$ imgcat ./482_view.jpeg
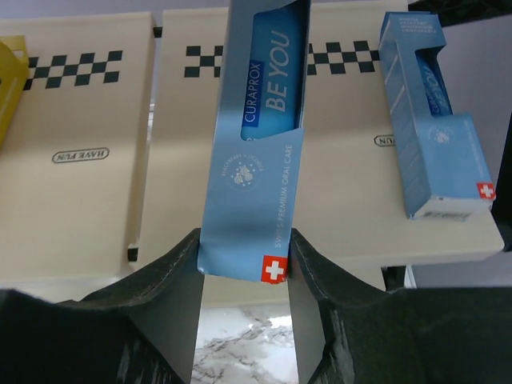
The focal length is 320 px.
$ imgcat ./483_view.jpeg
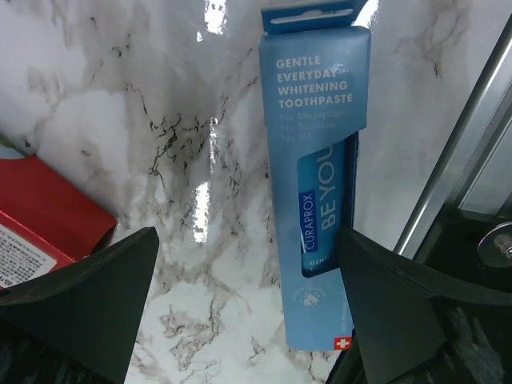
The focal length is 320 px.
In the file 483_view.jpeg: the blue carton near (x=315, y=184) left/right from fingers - right 1 inch
